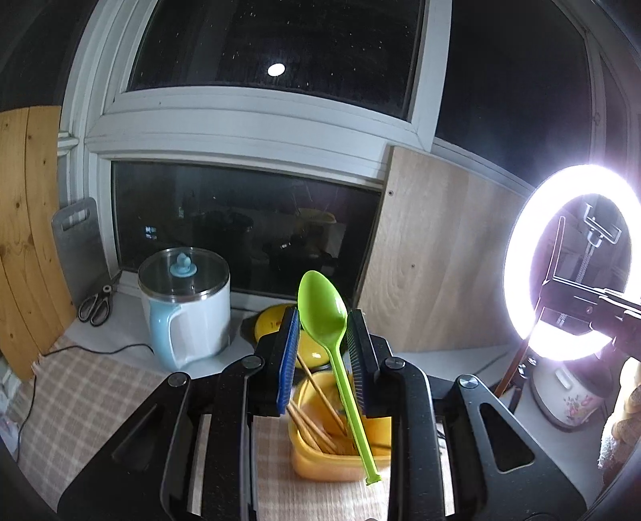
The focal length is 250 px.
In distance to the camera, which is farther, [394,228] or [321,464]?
[394,228]

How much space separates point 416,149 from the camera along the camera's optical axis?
389mm

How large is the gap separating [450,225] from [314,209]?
27.0 centimetres

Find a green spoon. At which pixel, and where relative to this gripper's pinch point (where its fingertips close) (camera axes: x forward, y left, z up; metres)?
[322,309], offset (-0.008, -0.001, 0.007)

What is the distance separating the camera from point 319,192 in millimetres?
477

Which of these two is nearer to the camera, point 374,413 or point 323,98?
point 374,413

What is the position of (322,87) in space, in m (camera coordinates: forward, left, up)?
(0.364, -0.001, 0.291)

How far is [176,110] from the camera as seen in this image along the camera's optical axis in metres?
0.326

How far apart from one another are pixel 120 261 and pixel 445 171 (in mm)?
781

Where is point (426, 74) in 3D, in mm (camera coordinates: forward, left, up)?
(342, -197, 336)

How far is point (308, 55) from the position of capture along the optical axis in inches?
13.20

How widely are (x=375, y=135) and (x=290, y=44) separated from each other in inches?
9.28

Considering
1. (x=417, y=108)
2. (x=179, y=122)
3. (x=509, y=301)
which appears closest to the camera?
(x=509, y=301)

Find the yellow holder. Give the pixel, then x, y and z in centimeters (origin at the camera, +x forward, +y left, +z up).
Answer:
(344, 461), at (16.1, -2.0, -18.5)

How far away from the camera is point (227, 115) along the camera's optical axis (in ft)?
1.131

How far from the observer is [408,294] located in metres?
0.460

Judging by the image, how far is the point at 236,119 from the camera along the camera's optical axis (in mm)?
350

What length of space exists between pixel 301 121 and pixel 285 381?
0.388 metres

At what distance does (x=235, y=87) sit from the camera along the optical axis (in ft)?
1.082
